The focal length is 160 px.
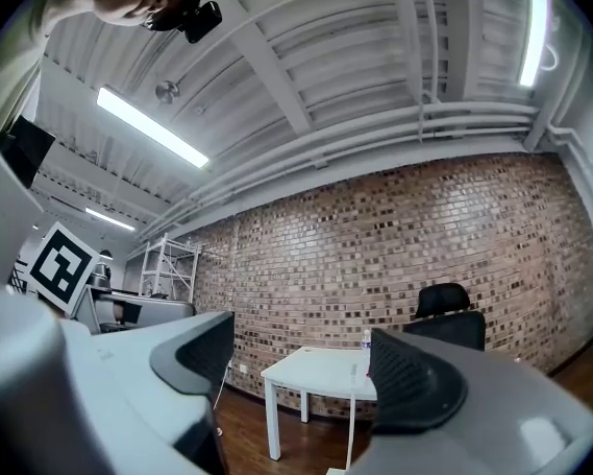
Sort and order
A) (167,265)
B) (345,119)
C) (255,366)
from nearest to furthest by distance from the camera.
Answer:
(255,366) → (345,119) → (167,265)

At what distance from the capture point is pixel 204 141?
161.5 cm

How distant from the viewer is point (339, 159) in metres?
1.659

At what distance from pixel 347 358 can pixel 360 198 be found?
132.0 cm

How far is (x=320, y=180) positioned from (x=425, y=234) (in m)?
1.171

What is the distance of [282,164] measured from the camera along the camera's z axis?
60.06 inches

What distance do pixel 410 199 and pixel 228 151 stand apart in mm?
2101

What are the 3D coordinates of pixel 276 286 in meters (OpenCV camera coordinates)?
(-0.197, 0.483, 1.500)

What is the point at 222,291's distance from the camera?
1.815 meters

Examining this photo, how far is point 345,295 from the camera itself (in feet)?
3.895

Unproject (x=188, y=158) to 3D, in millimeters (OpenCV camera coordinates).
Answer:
(-996, -730, 1199)

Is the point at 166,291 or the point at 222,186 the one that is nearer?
the point at 222,186

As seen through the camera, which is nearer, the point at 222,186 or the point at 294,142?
the point at 294,142

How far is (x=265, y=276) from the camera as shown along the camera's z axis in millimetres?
1603

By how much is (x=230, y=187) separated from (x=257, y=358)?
6.411ft

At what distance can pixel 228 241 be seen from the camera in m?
2.058

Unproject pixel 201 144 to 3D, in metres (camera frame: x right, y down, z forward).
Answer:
(-1.195, -1.169, 1.651)

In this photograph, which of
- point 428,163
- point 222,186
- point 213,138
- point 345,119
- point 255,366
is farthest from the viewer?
point 222,186

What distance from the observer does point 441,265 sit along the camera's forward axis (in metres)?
0.911

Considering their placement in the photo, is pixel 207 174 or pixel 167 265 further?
pixel 167 265

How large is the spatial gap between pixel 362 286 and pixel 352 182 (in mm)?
1012

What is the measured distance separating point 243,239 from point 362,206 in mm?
1430

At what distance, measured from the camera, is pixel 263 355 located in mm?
1308
